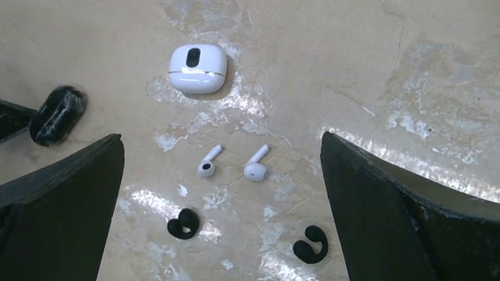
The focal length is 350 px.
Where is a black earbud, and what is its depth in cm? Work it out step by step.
Position in the image: (304, 252)
Edges: (301, 260), (323, 233)
Span in the image = √((323 - 301)² + (260 - 233)²) = 35 px
Physical span ≈ 2.6 cm
Depth = focal length · physical span / span in the image = 350 · 2.6 / 35 = 26.0 cm
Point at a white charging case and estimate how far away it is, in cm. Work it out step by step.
Position in the image: (198, 64)
Edges: (169, 68), (226, 68)
Span in the image = 226 - 169 = 57 px
Physical span ≈ 5.2 cm
Depth = focal length · physical span / span in the image = 350 · 5.2 / 57 = 31.9 cm
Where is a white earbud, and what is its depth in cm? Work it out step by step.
Position in the image: (255, 172)
Edges: (253, 181), (258, 150)
Span in the image = √((258 - 253)² + (181 - 150)²) = 31 px
Physical span ≈ 2.5 cm
Depth = focal length · physical span / span in the image = 350 · 2.5 / 31 = 28.2 cm
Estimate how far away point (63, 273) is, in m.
0.093
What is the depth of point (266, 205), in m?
0.278
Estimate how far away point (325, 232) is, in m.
0.260
